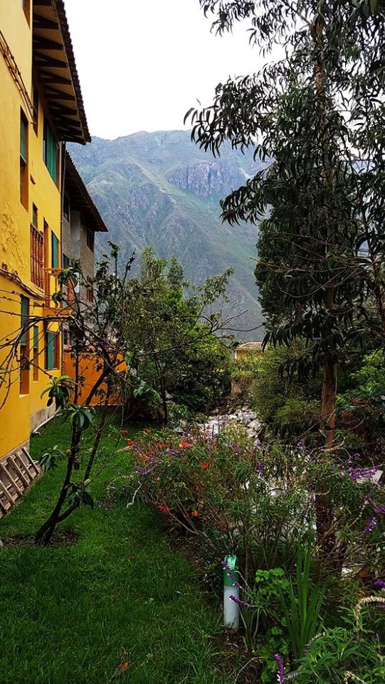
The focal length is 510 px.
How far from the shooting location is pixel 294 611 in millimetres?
3091

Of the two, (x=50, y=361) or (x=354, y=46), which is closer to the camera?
(x=354, y=46)

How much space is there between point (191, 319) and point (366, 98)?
9.95 metres

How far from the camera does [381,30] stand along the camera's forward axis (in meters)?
4.23

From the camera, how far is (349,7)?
427cm

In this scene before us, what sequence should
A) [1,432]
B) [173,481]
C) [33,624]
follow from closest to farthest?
[33,624]
[173,481]
[1,432]

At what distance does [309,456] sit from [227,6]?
4.99m

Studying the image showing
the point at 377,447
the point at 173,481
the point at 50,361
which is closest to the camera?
the point at 173,481

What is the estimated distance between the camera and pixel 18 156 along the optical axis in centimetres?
752

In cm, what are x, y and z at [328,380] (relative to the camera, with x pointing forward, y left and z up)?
(523, -140, -40)

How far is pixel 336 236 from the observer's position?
5.14 meters

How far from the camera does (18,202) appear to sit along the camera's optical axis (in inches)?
298

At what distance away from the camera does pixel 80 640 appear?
3.50 metres

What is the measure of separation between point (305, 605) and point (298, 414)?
657 cm

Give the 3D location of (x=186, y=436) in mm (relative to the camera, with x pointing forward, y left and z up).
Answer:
(6594, 83, -1234)

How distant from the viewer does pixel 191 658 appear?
3.37m

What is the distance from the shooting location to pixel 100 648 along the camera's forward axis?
3427 mm

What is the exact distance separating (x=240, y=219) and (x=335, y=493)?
3.41 metres

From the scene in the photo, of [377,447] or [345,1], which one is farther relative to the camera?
[377,447]

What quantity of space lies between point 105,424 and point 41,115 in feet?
32.3

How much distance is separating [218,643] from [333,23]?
16.2ft

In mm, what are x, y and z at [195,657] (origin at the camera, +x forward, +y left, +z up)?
(3372, -19, -2105)

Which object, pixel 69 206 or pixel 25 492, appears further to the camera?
pixel 69 206
